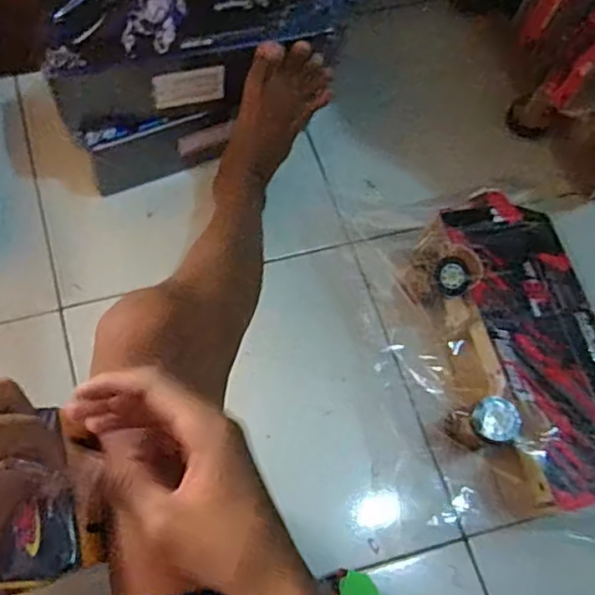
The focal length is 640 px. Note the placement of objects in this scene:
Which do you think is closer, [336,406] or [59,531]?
[59,531]

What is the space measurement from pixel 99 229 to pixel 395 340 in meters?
0.413

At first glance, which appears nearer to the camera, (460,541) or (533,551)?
(460,541)

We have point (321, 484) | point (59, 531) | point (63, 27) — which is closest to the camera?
point (59, 531)

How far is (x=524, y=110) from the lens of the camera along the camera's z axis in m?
0.970

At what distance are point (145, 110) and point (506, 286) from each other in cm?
47.1

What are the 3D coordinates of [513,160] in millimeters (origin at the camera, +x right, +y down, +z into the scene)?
(312, -200, 995)

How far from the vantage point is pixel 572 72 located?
32.55 inches

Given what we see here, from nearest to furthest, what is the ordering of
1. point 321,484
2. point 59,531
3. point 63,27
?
point 59,531 < point 63,27 < point 321,484

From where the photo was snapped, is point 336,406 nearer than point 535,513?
No

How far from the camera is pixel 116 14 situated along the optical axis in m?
0.719

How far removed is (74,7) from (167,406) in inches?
22.73

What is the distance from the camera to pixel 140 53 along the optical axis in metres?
0.710

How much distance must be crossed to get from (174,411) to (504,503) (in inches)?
21.21

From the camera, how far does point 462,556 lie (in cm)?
74.0

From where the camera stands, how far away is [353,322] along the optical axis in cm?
84.8

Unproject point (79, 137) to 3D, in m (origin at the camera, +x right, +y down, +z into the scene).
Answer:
(-0.278, -0.203, 0.793)

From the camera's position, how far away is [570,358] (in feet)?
2.452

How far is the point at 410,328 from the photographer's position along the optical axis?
806 mm

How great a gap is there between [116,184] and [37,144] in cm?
14.0

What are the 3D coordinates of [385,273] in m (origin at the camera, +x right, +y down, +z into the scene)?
(0.108, -0.029, 0.831)

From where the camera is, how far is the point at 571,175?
0.959 metres

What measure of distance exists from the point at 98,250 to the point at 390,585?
546 millimetres
